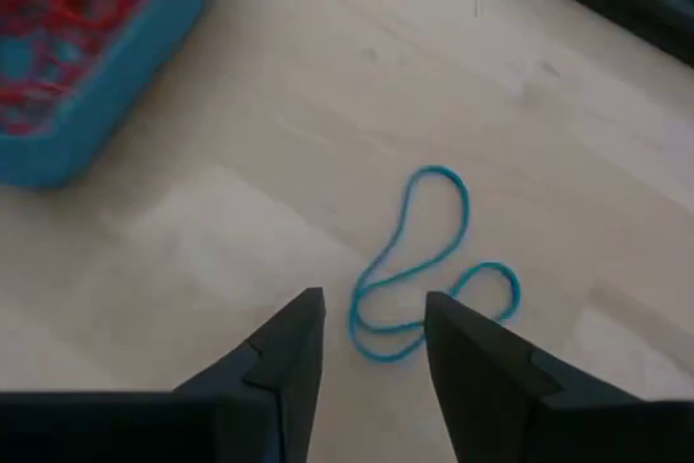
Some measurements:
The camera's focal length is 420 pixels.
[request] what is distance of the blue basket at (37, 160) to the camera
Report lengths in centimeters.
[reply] Somewhere near 14.7 cm.
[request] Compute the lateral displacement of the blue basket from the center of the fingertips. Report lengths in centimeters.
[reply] Just about 11.8 cm left.
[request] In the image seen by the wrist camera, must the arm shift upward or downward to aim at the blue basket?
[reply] Up from the camera's view.
